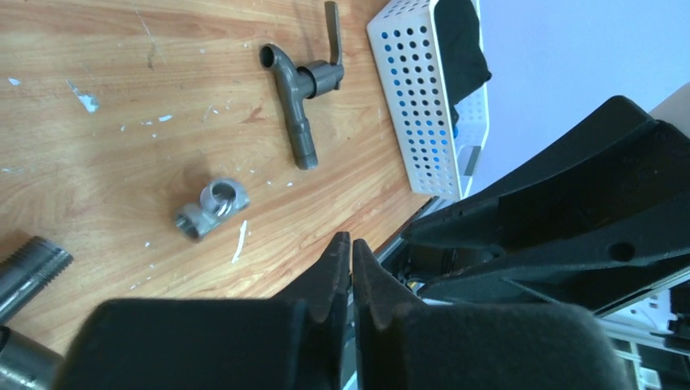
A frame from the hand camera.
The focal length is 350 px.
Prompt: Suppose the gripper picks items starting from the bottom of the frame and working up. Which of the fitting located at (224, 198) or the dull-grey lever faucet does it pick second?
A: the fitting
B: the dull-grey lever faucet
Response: B

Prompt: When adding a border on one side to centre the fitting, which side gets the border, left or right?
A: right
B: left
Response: B

